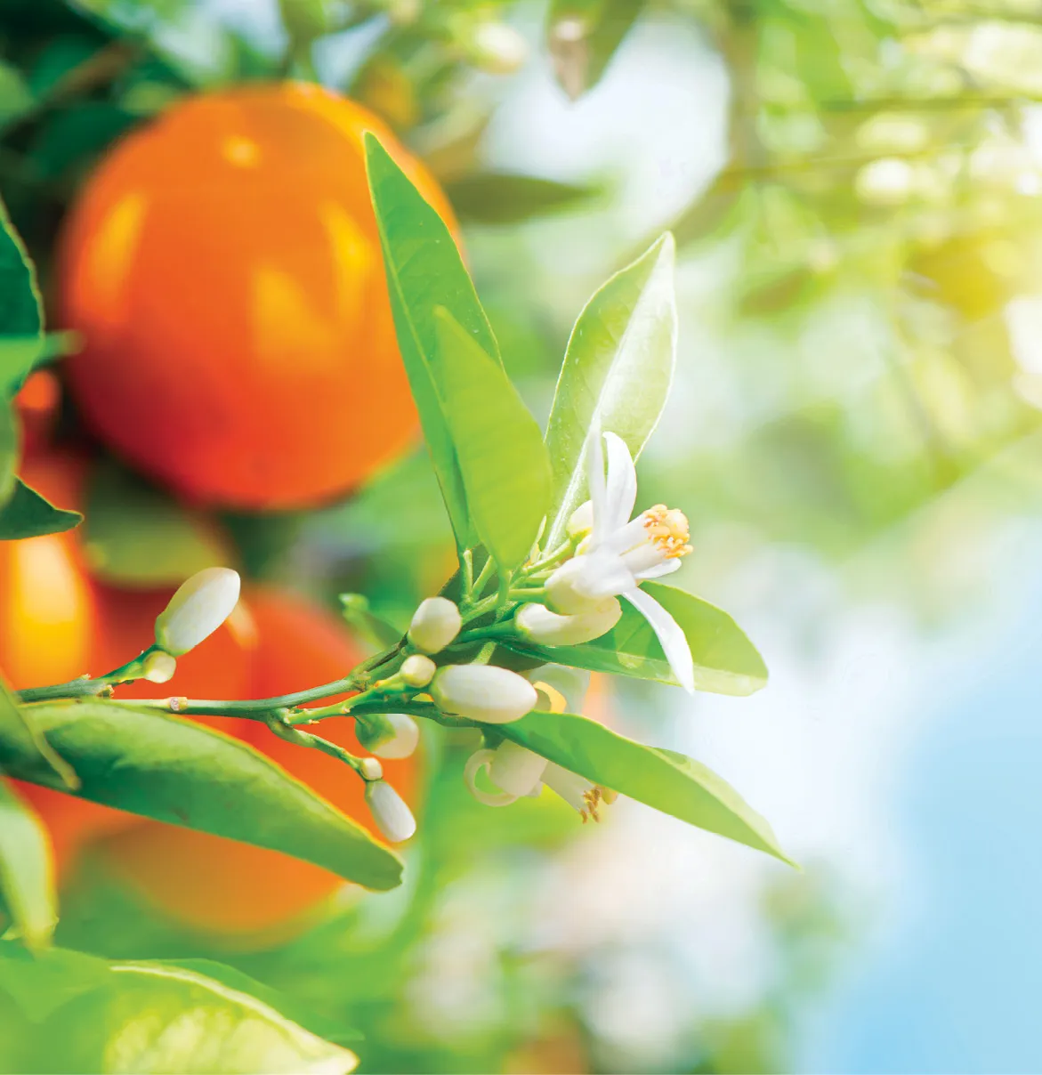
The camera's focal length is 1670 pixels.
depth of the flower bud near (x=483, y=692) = 23.0 cm.
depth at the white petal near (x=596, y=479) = 23.1 cm.
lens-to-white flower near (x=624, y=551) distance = 24.4 cm.
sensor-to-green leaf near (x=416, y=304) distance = 23.9 cm.
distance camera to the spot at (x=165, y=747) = 23.0 cm.
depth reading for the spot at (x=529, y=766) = 24.4 cm.
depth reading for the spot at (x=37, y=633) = 31.7 cm.
